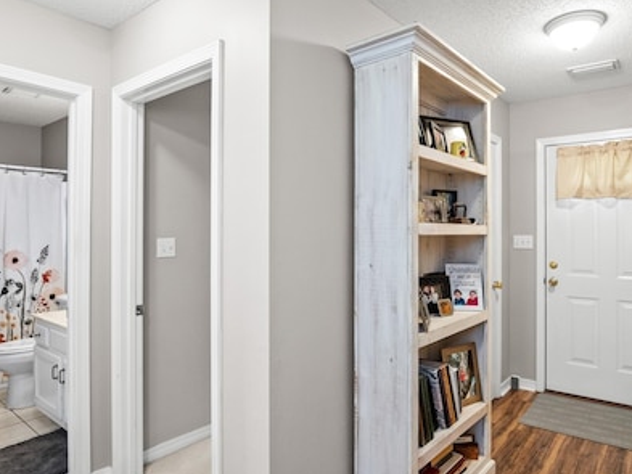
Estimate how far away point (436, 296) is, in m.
2.291
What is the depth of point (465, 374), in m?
2.354
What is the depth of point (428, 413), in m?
1.999
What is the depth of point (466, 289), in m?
2.391
